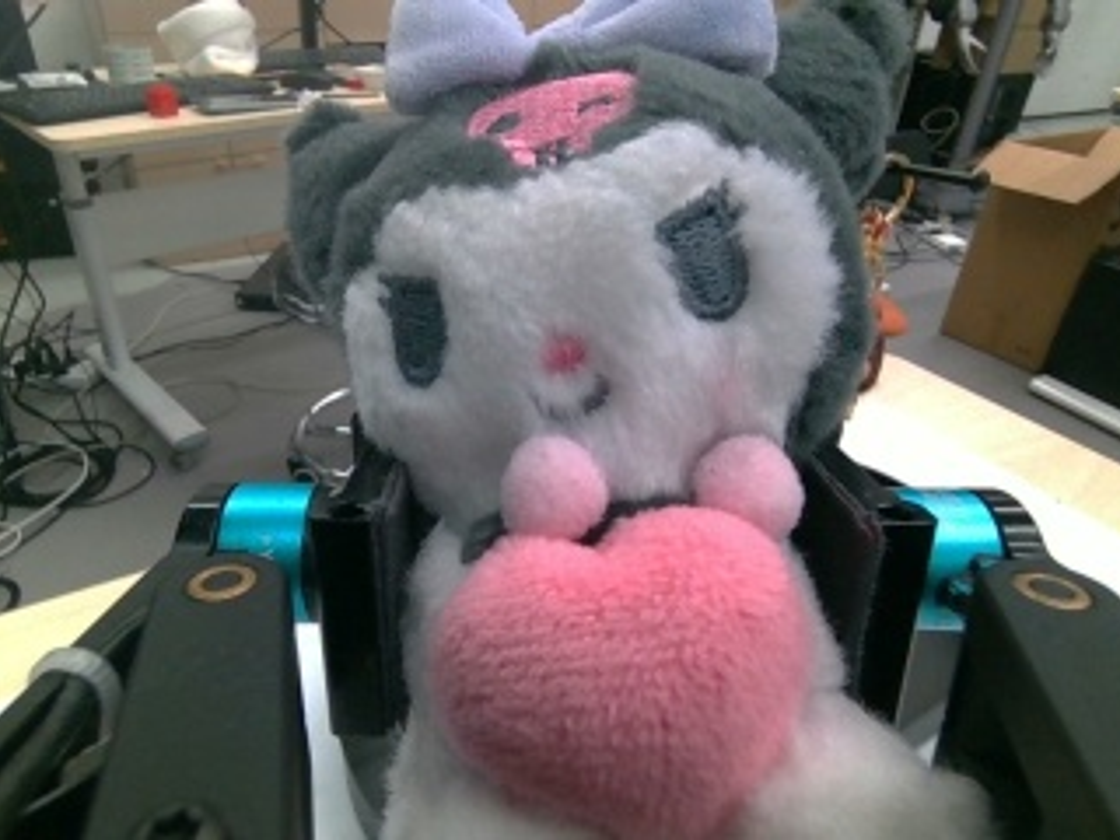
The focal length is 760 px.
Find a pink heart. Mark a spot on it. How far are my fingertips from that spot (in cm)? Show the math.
Where the fingertips would meet: pixel (579, 469), depth ≈ 11.4 cm
Pink heart: pixel (624, 649), depth ≈ 5.9 cm
Forward = object depth - fingertip depth = 5.9 - 11.4 = -5.5 cm
Right of the fingertips ≈ -0.1 cm
Down from the fingertips ≈ 1.1 cm
Distance = √(forward² + right² + down²) = √((-5.5)² + (-0.1)² + 1.1²) = 5.6 cm
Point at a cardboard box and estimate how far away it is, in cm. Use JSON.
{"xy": [1100, 190], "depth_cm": 168.4}
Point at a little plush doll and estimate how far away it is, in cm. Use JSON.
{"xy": [579, 236], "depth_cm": 7.4}
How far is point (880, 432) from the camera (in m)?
0.477
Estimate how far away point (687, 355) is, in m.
0.076
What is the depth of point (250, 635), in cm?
6.3
